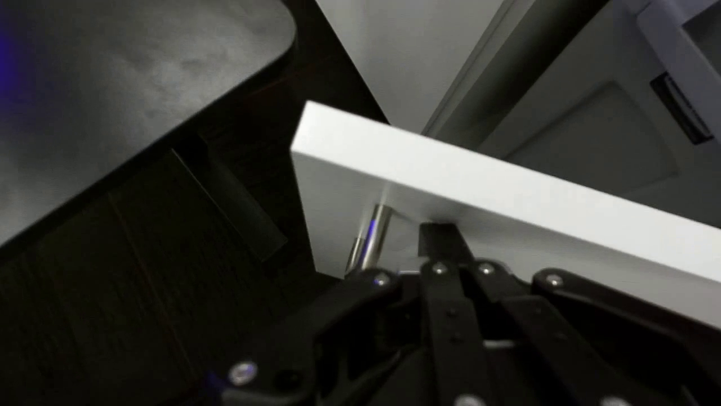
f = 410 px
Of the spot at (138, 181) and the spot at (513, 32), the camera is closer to the spot at (513, 32).
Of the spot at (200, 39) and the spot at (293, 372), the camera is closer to the spot at (293, 372).
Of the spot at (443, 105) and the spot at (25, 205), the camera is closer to the spot at (25, 205).
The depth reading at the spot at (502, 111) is 762 millimetres.
